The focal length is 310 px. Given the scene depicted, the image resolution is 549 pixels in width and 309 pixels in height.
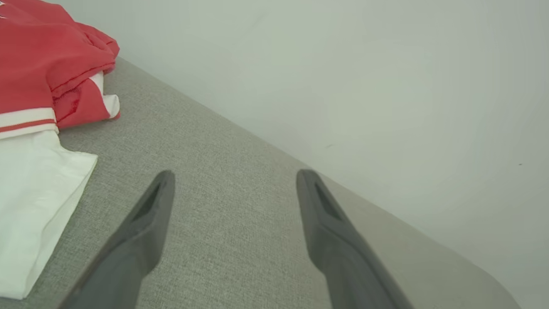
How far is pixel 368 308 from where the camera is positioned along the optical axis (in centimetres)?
6.5

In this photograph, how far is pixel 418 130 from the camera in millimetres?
676

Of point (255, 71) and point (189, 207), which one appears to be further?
point (255, 71)

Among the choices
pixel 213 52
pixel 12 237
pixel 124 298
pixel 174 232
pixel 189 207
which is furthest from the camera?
pixel 213 52

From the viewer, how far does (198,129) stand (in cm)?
37.4

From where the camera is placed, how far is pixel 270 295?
0.241 metres

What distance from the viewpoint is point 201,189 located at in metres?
0.286

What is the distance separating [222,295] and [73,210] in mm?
124

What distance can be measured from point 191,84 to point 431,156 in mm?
535

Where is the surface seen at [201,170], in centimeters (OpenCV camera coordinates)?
(-7.6, 1.7, 30.7)

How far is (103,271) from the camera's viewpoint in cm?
6.2

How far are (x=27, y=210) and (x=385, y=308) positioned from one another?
0.208m

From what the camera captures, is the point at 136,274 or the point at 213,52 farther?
the point at 213,52

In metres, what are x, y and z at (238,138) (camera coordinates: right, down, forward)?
(-0.050, -0.022, 0.423)

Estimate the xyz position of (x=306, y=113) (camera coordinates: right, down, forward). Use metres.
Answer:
(0.064, -0.083, 0.639)

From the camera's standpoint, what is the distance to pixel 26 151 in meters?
0.191

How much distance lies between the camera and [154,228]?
0.079 meters

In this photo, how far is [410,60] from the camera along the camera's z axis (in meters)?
0.606

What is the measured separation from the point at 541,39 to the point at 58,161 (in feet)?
2.597

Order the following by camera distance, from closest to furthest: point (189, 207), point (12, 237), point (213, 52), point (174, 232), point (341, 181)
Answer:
point (12, 237), point (174, 232), point (189, 207), point (213, 52), point (341, 181)

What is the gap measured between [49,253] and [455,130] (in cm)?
73.6

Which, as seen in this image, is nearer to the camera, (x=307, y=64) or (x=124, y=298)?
(x=124, y=298)

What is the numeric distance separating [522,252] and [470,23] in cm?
65.3
